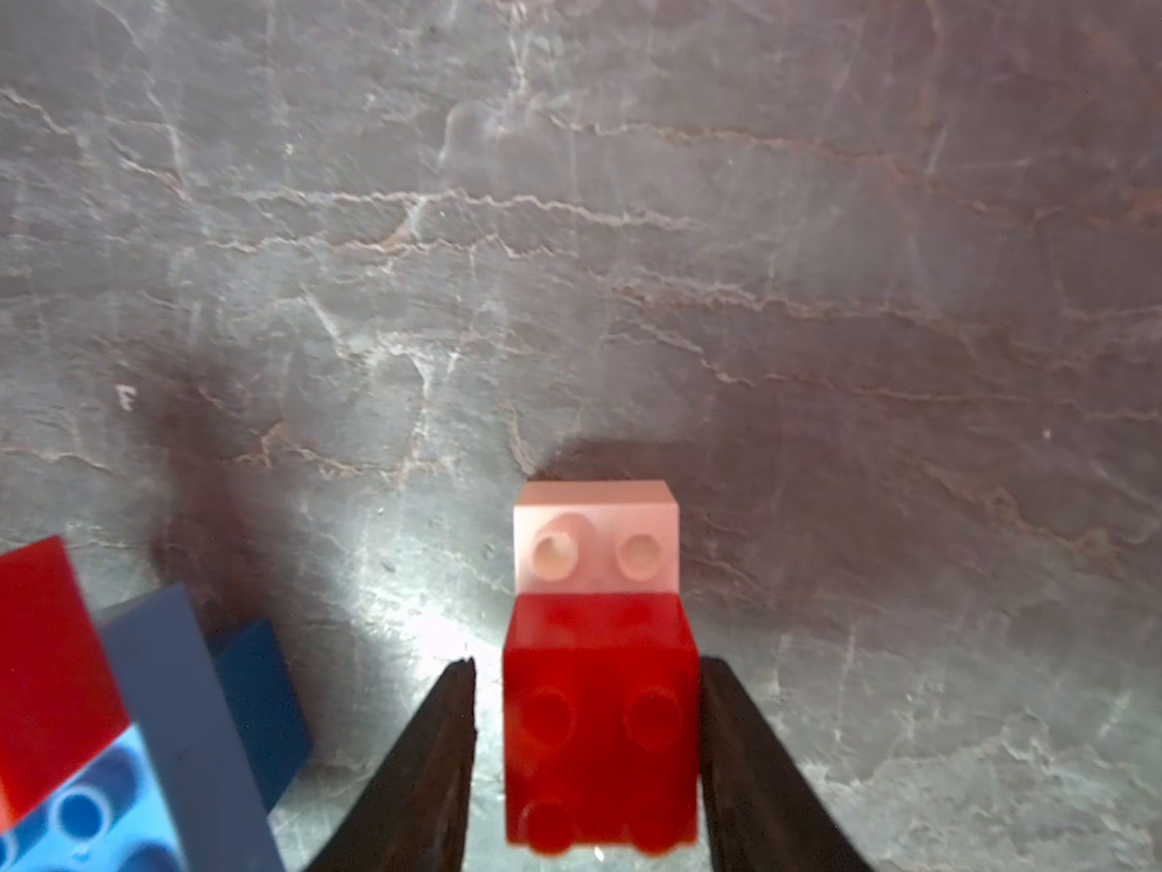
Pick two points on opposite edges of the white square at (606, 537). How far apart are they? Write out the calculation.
Physical size ≈ 3.0 cm
Edge pixels: (514, 537), (677, 537)
Size in pixels = 677 - 514 = 163 px
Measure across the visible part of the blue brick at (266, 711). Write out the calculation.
Physical size ≈ 3.4 cm
Edge pixels: (236, 628), (291, 781)
Size in pixels = sqrt((291 - 236)^2 + (781 - 628)^2) = 163 px
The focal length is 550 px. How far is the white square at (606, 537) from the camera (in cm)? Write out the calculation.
Depth = focal length * physical size / size in pixels = 550 * 3.0 / 163 = 10.1 cm
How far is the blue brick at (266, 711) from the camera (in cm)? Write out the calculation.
Depth = focal length * physical size / size in pixels = 550 * 3.4 / 163 = 11.5 cm
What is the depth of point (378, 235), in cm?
12.2
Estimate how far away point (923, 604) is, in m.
0.127
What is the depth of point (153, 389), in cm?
12.5
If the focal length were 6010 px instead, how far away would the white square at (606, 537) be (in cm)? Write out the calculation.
Depth = focal length * physical size / size in pixels = 6010 * 3.0 / 163 = 110.6 cm
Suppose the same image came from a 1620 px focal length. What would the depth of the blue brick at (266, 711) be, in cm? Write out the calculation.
Depth = focal length * physical size / size in pixels = 1620 * 3.4 / 163 = 33.8 cm
